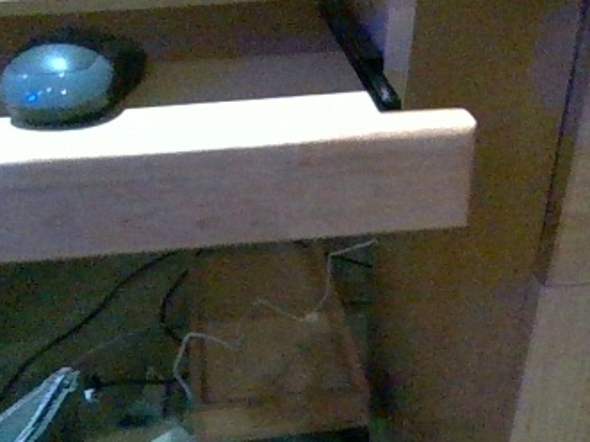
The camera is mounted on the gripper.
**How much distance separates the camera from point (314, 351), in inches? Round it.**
43 in

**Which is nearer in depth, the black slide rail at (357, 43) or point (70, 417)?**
point (70, 417)

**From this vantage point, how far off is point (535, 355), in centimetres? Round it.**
50 cm

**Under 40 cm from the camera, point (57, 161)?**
yes

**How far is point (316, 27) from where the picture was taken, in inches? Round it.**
16 in

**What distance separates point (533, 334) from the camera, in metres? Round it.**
0.49 m

